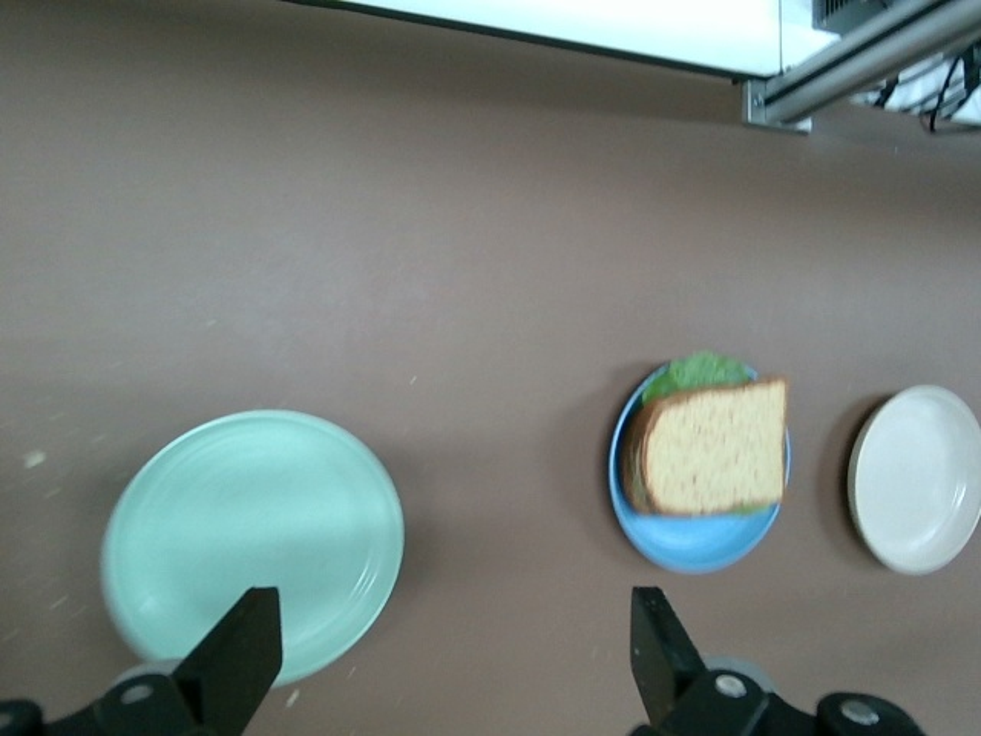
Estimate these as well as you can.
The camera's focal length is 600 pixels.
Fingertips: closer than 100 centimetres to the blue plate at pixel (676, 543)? yes
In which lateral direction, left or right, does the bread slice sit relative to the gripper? right
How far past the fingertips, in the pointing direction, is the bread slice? 33.2 centimetres
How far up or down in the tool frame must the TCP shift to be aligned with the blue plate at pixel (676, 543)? 12.9 centimetres down
